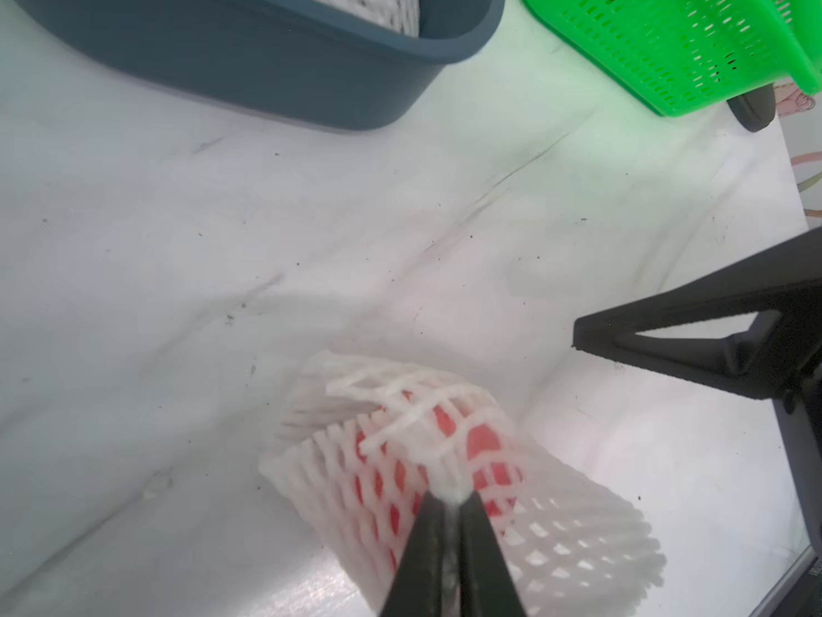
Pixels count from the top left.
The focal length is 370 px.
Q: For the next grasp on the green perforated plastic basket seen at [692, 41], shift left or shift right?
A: right
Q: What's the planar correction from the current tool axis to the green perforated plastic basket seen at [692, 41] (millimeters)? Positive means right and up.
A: [155, 120]
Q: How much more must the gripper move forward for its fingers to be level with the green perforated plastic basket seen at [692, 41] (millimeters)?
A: 224
